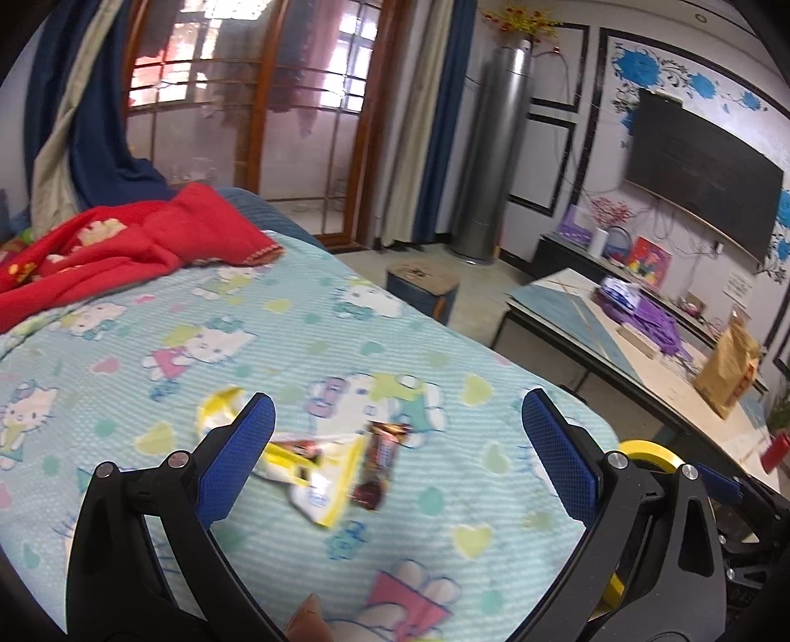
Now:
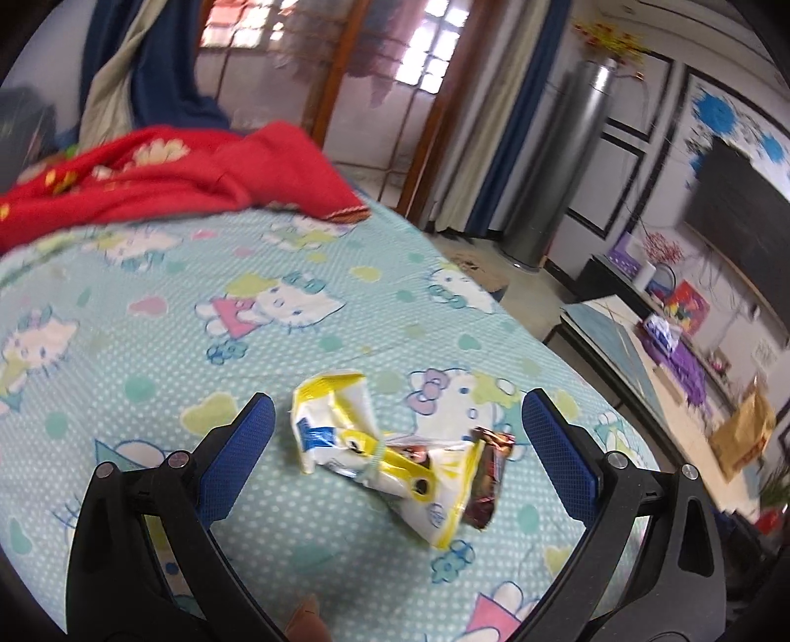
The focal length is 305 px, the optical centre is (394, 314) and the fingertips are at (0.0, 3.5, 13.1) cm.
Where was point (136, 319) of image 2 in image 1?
[98, 378]
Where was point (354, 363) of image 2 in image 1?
[262, 384]
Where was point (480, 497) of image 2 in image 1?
[366, 481]
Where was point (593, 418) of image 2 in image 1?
[511, 395]
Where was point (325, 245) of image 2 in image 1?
[244, 288]
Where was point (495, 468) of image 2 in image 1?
[380, 455]
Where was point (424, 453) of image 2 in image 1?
[313, 447]
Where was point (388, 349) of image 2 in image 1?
[292, 367]
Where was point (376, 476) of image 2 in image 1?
[267, 467]
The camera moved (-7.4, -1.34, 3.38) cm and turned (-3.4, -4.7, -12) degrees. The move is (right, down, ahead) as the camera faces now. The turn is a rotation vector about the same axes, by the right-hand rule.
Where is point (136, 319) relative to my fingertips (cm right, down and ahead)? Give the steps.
In image 1: (98, 378)
Lens distortion: too large to triangulate
Estimated depth ≈ 17.2 cm
Right of the camera ≈ -20.0 cm
Down from the camera ≈ 0.4 cm
From the fingertips = (right, down, depth) - fingertips = (-20.0, 0.4, 17.2) - (0.0, 3.5, 13.1) = (-20.0, -3.1, 4.1) cm
If I closed now, would that point be between the fingertips? no
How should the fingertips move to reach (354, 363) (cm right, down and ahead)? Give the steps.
In image 1: (262, 384)
Lens distortion: too large to triangulate
Estimated depth ≈ 22.0 cm
Right of the camera = (x - centre x) * depth / focal length = (354 - 394) * 22.0 / 305 = -2.9 cm
Down from the camera = (y - centre y) * depth / focal length = (363 - 314) * 22.0 / 305 = 3.5 cm
From the fingertips = (right, down, depth) - fingertips = (-2.9, 3.5, 22.0) - (0.0, 3.5, 13.1) = (-2.9, 0.0, 8.9) cm
If I closed now, would that point be between the fingertips? no
